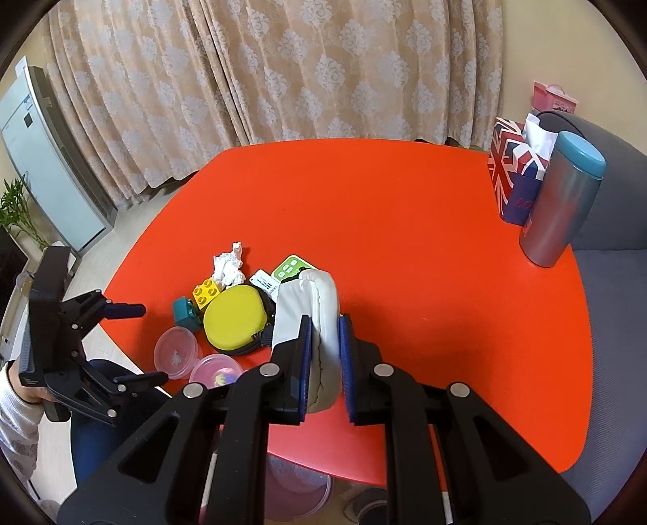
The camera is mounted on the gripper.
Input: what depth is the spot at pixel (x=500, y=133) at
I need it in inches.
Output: Around 10.4 inches.
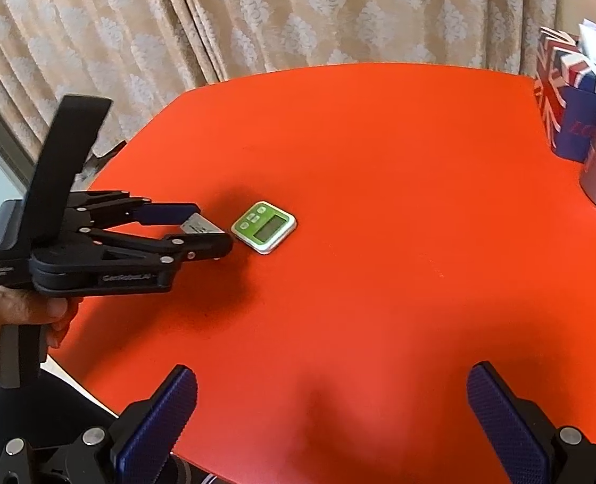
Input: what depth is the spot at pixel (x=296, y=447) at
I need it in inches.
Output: Around 6.1 inches.
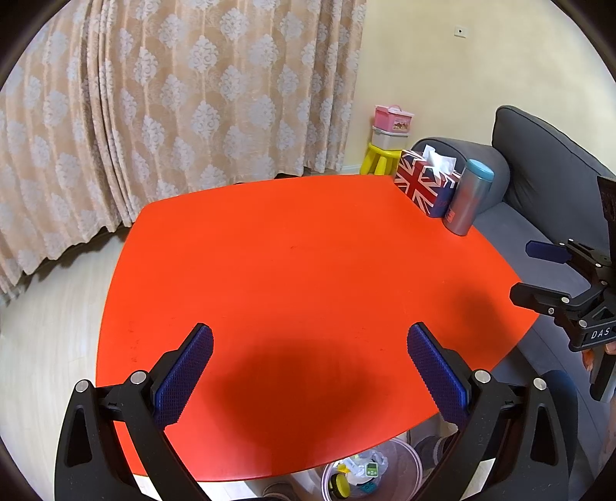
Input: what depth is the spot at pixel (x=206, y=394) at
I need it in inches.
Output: Around 7.9 inches.
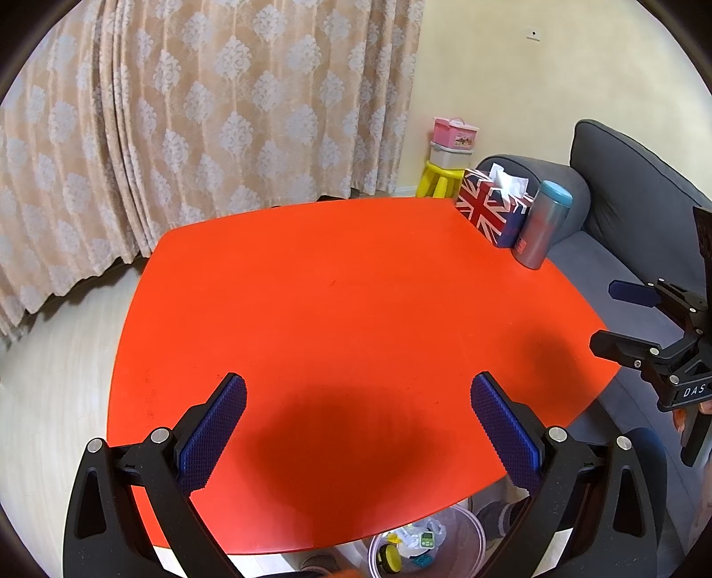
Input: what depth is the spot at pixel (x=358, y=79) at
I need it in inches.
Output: Around 34.3 inches.
